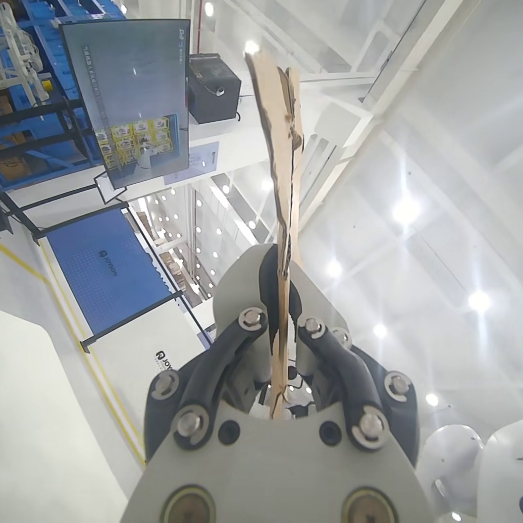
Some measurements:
(1) The blue panel at (108,268) or the dark screen at (129,98), farther from camera?
Solution: the blue panel
(2) For my lab report, what is the width of the dark screen at (129,98)?
Solution: 0.77 metres
